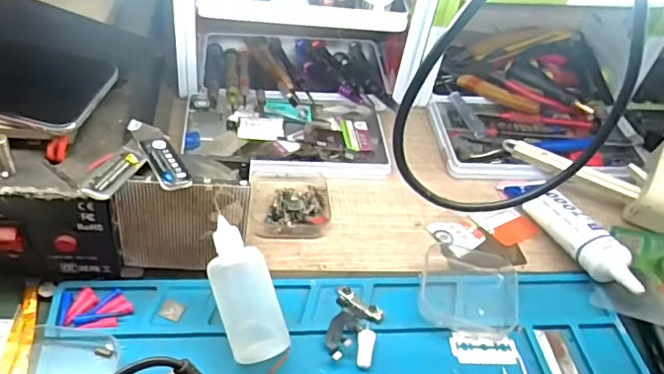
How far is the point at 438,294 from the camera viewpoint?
0.393m

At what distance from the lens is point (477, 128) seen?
518 mm

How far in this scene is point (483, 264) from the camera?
41.3 centimetres

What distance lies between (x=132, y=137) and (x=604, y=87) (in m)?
0.450

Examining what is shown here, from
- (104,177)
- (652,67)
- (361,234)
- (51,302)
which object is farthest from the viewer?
(652,67)

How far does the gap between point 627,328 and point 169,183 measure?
0.318m

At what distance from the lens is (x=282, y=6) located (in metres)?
0.483

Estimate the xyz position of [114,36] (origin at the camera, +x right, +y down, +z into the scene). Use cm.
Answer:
(-16.3, -11.3, 40.3)

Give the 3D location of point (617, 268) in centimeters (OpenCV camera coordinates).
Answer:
(19.2, 5.6, 39.9)

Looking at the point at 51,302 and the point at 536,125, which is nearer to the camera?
the point at 51,302

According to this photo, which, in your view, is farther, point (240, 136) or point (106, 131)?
point (240, 136)

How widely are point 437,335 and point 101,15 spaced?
13.09 inches

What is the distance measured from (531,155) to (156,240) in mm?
318

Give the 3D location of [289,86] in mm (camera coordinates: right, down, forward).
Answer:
(-41, -94, 518)

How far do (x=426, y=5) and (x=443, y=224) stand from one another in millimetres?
184

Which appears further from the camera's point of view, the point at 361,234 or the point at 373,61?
the point at 373,61

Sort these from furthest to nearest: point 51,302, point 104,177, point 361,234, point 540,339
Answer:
point 361,234 → point 540,339 → point 51,302 → point 104,177

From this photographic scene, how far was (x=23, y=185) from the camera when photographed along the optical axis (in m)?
0.302

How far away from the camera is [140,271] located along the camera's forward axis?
36.5cm

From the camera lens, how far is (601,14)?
0.592 metres

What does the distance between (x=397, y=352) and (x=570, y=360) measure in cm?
11.4

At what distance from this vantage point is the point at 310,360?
0.342 metres

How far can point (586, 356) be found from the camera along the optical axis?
0.379 m
